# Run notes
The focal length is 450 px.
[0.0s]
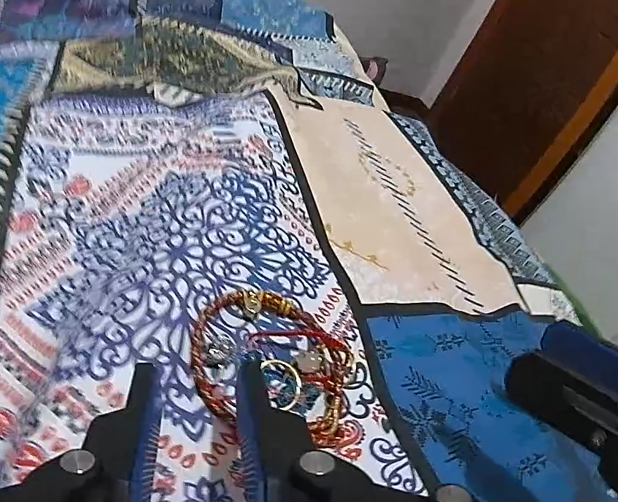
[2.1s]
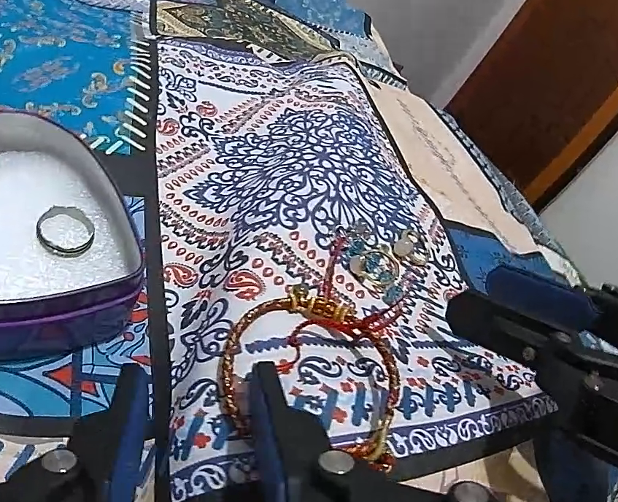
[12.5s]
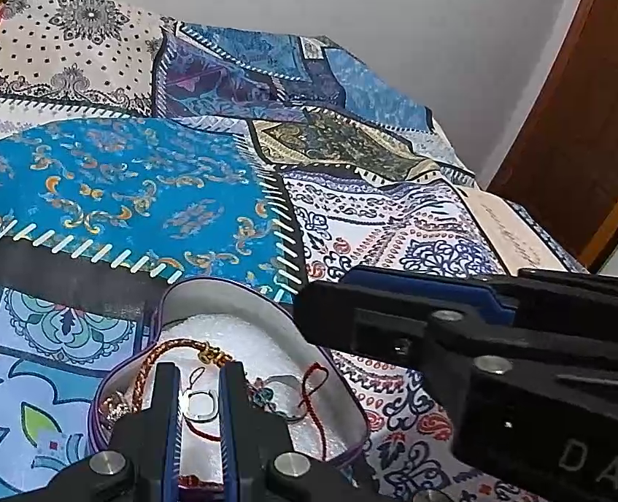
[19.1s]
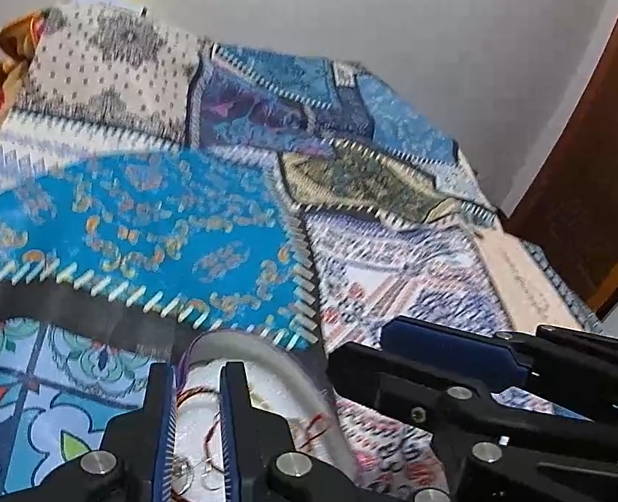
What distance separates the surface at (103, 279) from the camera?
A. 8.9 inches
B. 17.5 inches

A

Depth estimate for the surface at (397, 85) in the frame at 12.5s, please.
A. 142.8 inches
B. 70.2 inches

B

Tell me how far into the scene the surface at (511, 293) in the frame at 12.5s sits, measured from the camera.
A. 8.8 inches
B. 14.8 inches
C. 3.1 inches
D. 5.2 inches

D

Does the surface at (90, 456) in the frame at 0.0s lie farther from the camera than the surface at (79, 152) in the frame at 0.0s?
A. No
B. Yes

A

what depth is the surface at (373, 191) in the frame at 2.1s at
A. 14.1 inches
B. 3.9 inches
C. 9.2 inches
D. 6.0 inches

C

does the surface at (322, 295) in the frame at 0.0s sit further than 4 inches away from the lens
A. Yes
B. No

A

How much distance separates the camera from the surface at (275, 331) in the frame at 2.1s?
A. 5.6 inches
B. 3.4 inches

A

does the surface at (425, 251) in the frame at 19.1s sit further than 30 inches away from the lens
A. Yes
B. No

B

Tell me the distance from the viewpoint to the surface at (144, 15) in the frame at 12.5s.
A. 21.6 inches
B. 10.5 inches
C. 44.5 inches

A

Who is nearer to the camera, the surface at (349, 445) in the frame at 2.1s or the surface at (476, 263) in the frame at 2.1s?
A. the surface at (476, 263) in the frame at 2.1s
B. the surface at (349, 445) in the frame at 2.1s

B

